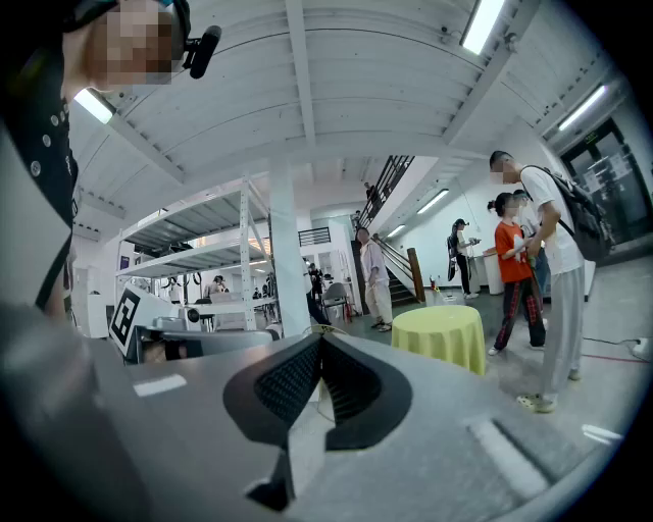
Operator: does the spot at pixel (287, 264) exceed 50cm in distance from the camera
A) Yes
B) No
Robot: A) Yes
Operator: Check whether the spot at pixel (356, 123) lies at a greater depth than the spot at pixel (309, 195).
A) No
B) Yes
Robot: A) No
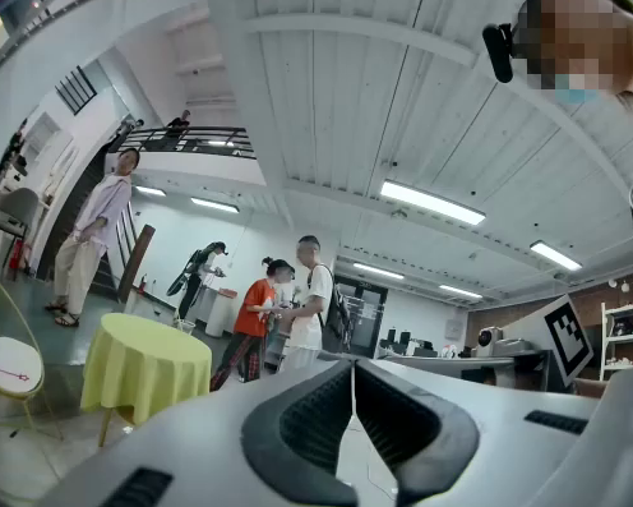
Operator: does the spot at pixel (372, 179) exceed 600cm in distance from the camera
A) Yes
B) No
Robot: B) No
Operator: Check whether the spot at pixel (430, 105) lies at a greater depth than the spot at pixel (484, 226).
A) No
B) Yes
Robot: A) No
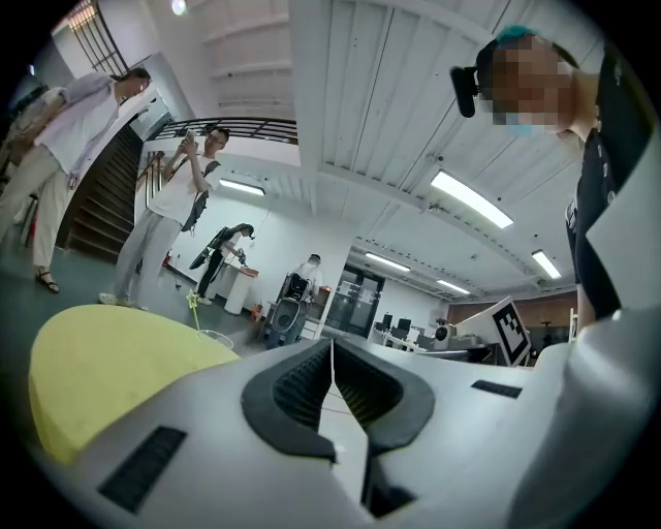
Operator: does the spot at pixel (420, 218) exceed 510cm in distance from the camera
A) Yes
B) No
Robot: B) No
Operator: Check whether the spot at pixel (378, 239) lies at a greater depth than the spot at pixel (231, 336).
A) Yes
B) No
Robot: A) Yes
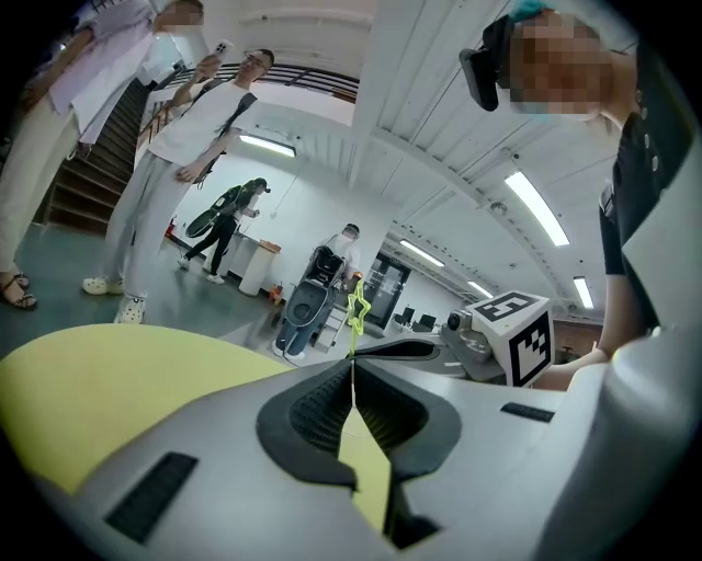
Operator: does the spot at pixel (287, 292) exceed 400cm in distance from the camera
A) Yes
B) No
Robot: B) No
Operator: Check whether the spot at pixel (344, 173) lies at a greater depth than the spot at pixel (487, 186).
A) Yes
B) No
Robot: A) Yes
